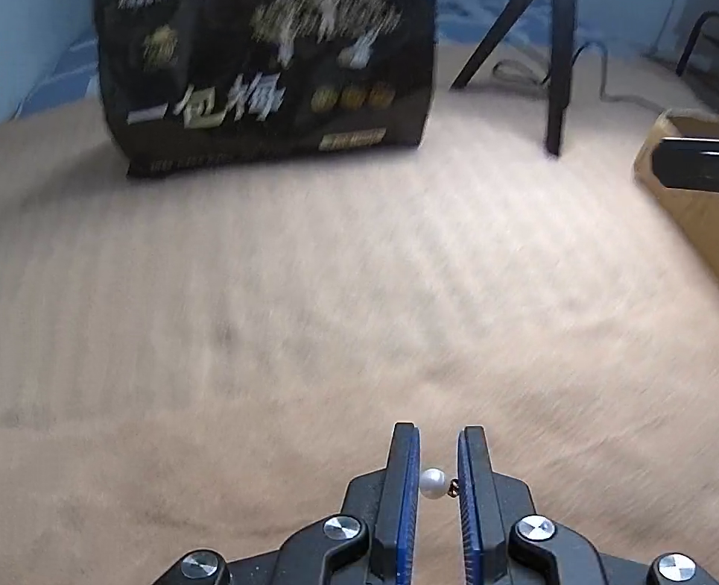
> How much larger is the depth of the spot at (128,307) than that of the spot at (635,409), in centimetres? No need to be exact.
4 cm
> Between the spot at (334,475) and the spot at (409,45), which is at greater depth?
the spot at (409,45)
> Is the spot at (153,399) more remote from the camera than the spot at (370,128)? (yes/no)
no
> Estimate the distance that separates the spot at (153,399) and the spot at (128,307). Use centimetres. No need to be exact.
6 cm
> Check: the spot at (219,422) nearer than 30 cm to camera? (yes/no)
yes
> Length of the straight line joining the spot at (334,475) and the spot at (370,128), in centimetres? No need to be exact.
24 cm
